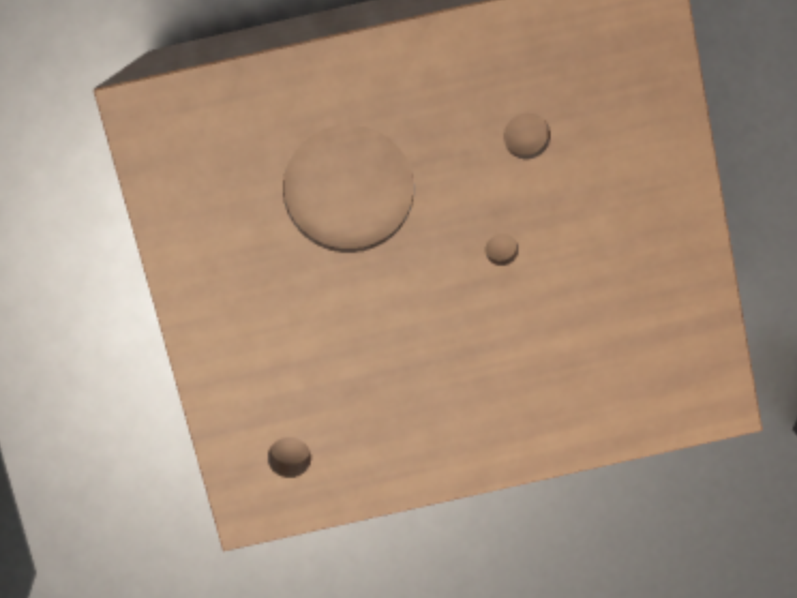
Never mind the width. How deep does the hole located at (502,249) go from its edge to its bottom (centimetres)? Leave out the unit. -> 0.4
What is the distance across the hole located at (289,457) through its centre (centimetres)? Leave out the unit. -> 1.0
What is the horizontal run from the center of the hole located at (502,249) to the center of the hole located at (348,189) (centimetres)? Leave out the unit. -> 3.8
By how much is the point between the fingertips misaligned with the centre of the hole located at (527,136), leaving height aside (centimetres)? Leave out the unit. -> 2.2
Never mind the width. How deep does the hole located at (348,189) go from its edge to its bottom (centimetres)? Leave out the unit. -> 0.4
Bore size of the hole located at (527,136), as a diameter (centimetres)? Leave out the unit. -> 1.1
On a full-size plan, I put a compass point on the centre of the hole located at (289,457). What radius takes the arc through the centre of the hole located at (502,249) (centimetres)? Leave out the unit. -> 7.0
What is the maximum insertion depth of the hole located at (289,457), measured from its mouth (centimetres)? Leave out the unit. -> 0.7
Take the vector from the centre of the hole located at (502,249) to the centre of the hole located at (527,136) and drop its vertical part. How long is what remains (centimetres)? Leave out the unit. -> 2.7
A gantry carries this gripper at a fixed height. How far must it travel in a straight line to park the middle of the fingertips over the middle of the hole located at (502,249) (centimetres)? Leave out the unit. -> 3.4
